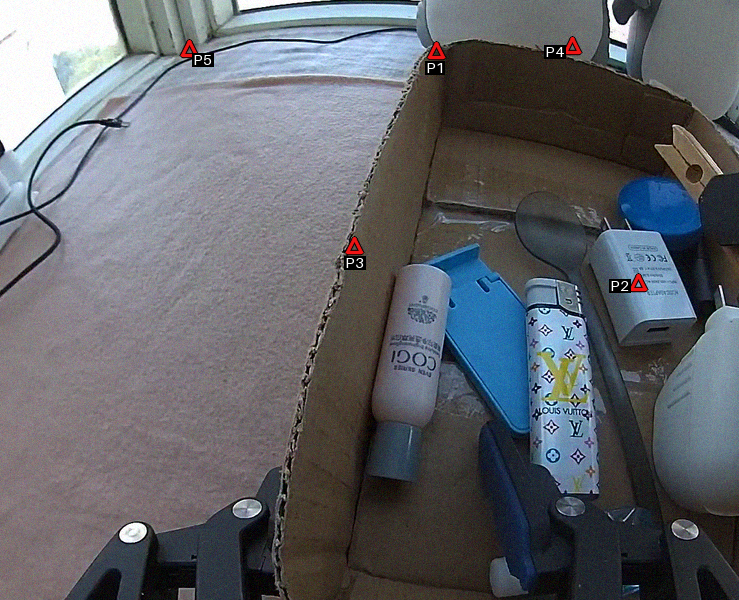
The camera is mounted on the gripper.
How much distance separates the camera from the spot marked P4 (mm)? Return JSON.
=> {"value_mm": 258}
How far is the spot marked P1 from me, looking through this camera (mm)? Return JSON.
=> {"value_mm": 183}
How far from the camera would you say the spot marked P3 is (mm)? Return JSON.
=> {"value_mm": 97}
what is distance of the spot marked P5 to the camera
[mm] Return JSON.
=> {"value_mm": 423}
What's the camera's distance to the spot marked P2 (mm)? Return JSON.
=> {"value_mm": 131}
